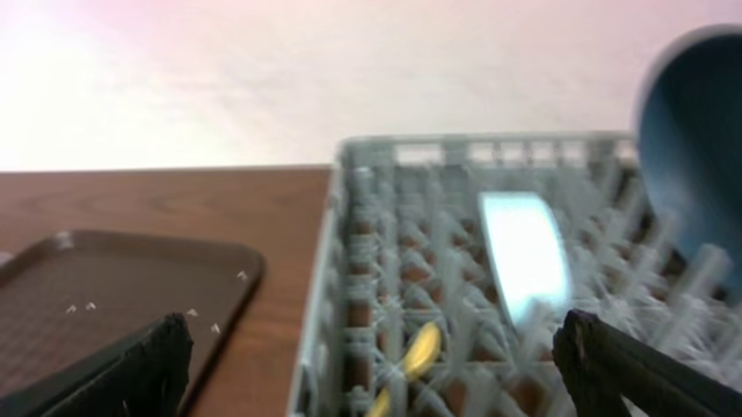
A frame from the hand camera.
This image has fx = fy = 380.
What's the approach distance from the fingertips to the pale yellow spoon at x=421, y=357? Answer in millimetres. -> about 143 mm
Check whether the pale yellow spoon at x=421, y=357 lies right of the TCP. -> yes
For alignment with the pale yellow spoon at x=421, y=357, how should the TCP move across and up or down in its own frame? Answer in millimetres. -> right: 40 mm, down: 154 mm
